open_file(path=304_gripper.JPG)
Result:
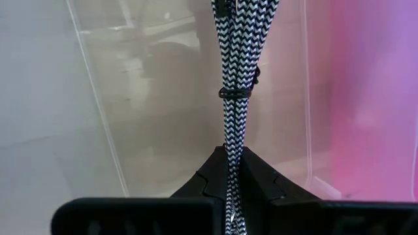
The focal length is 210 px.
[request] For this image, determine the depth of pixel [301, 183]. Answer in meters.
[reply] I'd say 0.142 m.
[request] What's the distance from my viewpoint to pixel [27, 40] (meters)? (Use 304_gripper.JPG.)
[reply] 0.090 m or so.
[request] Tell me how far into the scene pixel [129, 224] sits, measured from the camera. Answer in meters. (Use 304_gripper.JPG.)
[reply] It's roughly 0.036 m from the lens.
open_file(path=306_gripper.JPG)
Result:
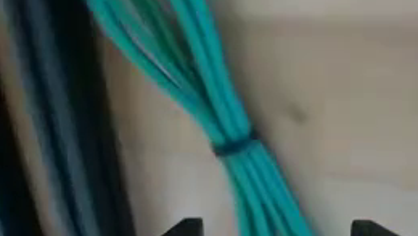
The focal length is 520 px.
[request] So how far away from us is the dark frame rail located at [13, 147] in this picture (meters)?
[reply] Roughly 0.207 m from the viewpoint.
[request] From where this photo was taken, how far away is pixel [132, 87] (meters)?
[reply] About 0.184 m.
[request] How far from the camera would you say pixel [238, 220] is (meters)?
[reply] That's 0.180 m.
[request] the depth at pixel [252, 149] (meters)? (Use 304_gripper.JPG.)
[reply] Its depth is about 0.128 m.
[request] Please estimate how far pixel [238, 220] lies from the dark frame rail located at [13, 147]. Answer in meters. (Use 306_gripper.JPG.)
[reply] Around 0.095 m.
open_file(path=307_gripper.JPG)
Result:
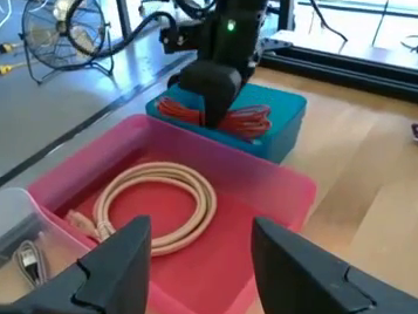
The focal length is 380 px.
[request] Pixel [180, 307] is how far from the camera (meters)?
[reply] That's 0.291 m.
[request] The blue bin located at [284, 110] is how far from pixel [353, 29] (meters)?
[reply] I get 2.680 m.
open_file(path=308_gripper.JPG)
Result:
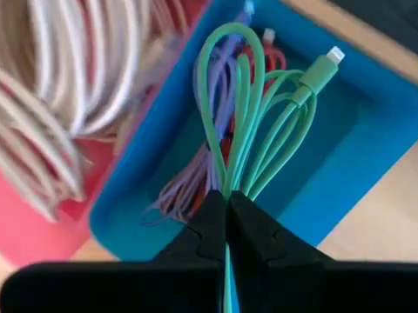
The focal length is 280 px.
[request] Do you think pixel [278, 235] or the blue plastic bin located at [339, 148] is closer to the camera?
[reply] Pixel [278, 235], it seems.
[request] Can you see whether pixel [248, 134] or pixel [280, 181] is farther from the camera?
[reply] It's pixel [280, 181].
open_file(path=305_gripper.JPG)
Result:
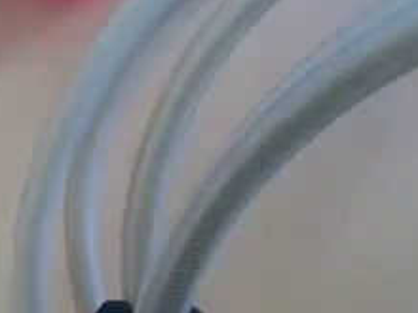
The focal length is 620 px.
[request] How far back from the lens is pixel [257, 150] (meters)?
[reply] Maybe 0.083 m.
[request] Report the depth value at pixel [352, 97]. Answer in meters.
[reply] Pixel [352, 97] sits about 0.081 m away.
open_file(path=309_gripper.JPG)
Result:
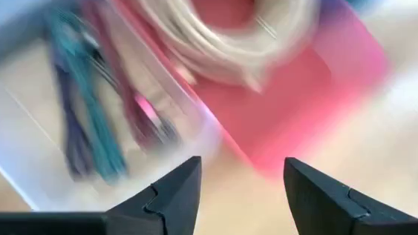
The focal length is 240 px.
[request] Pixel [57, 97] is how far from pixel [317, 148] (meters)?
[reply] Estimated: 0.293 m.
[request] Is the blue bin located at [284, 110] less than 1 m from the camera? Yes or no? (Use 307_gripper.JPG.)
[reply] yes
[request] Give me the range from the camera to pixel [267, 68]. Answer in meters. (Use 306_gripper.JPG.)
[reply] About 0.157 m from the camera.
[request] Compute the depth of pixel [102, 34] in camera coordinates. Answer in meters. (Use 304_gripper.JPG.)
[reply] Around 0.096 m.
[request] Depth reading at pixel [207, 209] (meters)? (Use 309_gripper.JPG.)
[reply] 0.257 m, roughly.
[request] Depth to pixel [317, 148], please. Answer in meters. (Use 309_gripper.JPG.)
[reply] Estimated at 0.287 m.
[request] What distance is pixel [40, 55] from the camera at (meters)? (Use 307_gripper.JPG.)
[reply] Depth: 2.670 m.
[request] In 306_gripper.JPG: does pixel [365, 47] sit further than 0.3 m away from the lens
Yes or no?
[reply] no
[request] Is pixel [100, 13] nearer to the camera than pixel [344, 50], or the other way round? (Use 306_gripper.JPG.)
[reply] Pixel [344, 50] is in front.
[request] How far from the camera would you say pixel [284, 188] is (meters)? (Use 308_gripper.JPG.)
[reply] Close to 0.224 m.
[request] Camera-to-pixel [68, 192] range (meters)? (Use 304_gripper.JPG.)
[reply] It's about 0.110 m away.
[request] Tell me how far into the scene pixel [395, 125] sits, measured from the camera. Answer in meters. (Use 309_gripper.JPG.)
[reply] Close to 0.309 m.
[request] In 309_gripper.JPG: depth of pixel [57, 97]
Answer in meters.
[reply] It's 0.246 m away.
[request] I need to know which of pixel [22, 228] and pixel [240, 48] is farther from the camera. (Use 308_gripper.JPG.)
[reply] Pixel [22, 228], I'd say.
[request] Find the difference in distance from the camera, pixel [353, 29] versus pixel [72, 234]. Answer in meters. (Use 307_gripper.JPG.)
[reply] Looks like 2.533 m.
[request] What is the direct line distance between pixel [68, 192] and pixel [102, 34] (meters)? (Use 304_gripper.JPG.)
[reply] roughly 0.083 m
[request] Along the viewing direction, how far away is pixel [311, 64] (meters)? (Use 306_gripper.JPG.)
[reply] Depth: 0.150 m.
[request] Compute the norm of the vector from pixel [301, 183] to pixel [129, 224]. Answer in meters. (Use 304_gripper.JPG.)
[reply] Best guess: 0.132 m.
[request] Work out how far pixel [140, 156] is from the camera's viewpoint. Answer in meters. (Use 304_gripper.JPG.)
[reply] About 0.114 m.
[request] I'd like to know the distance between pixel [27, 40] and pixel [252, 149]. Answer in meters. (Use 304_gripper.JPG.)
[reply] About 0.123 m.
